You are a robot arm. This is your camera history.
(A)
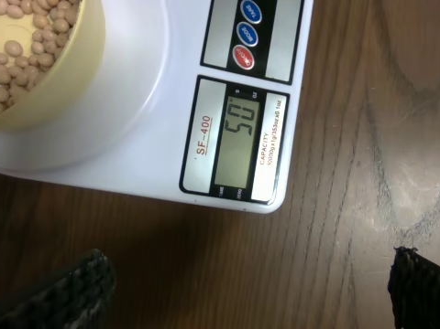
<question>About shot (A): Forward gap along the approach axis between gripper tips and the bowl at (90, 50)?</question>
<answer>0.063m</answer>
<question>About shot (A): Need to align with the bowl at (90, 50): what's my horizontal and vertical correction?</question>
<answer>0.069m to the left, then 0.061m up</answer>
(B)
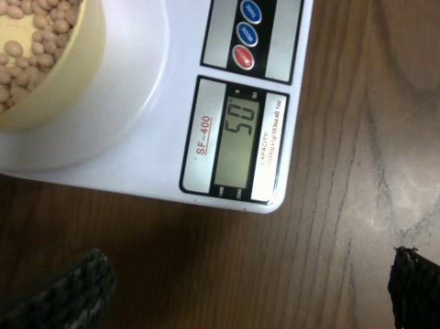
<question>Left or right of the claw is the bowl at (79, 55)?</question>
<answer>Left</answer>
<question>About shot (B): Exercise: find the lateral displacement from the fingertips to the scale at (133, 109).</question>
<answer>0.061m to the left</answer>
